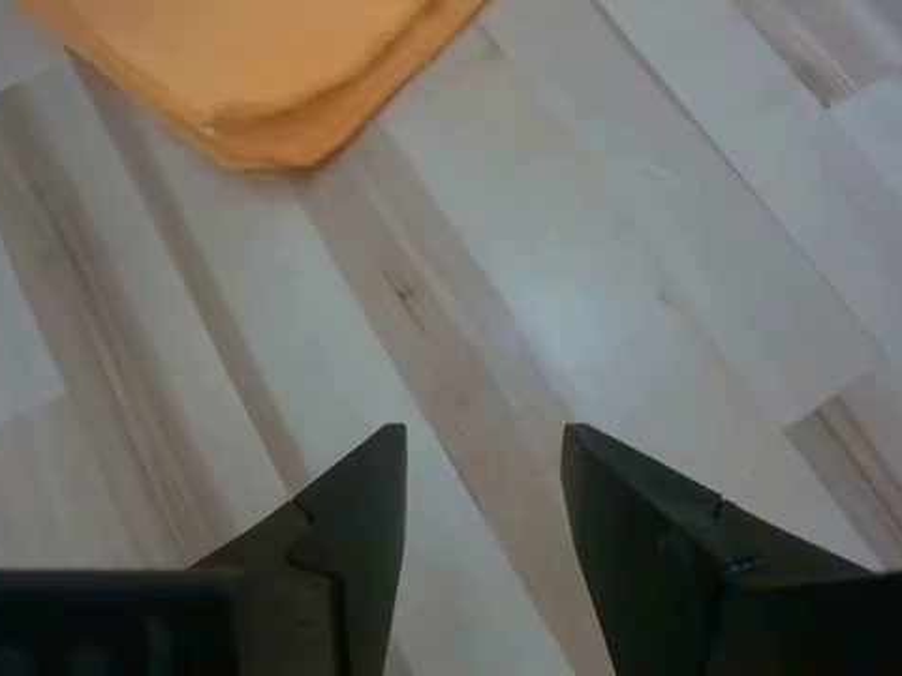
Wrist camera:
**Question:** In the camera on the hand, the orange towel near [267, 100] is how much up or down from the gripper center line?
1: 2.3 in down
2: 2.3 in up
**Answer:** 2

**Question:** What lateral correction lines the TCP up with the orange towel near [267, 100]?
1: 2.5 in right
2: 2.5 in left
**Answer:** 2

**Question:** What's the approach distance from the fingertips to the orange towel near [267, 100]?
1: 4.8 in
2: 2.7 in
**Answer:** 1

